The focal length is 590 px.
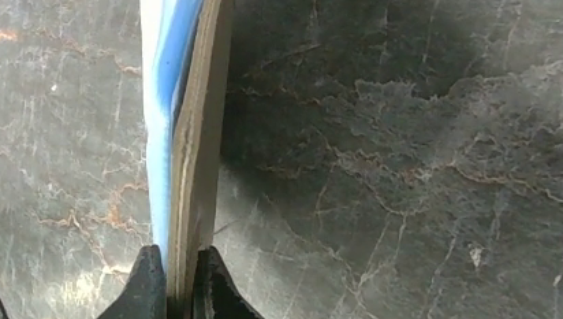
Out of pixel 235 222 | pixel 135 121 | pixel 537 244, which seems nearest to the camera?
pixel 537 244

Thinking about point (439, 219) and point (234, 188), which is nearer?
point (439, 219)

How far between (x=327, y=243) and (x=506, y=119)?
0.06 metres

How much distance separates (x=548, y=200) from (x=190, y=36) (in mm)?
89

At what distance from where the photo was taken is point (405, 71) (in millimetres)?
172

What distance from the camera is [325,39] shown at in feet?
0.63

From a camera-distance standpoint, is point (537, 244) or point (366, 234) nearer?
point (537, 244)

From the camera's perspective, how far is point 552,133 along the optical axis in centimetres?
14.4

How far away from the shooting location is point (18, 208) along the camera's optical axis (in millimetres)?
368

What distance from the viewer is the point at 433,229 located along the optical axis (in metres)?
0.16

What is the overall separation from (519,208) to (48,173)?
0.27 meters

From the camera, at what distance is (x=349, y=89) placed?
0.607 ft

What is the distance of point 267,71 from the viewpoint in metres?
0.21

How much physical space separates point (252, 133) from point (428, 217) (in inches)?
2.94

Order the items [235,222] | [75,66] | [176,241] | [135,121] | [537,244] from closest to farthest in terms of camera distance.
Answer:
[176,241]
[537,244]
[235,222]
[135,121]
[75,66]

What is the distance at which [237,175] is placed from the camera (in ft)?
0.72

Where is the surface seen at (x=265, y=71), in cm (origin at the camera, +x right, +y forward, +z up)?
(-0.6, 21.1, 3.1)

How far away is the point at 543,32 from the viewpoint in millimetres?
147

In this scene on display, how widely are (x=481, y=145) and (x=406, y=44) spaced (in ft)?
0.12

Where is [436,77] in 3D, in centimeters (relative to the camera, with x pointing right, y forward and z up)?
(4.0, 16.5, 2.1)

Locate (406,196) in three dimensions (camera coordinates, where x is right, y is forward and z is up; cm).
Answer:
(3.3, 16.9, -1.0)

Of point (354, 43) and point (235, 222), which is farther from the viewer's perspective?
point (235, 222)

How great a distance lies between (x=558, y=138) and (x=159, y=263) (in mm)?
93
